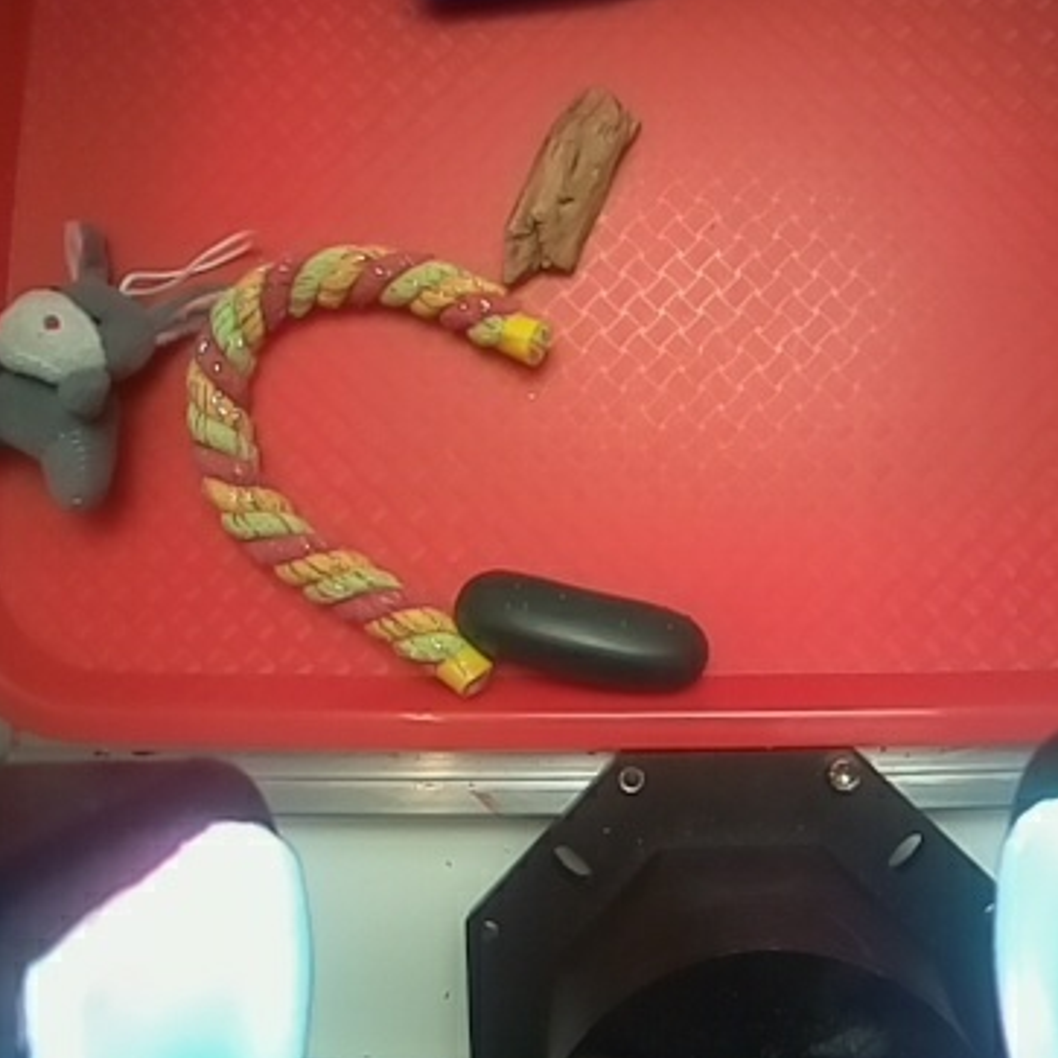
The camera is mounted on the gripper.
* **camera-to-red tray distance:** 294 mm
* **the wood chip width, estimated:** 24 mm
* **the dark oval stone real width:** 25 mm
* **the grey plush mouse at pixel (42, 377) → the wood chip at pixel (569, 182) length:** 163 mm
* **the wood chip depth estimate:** 290 mm
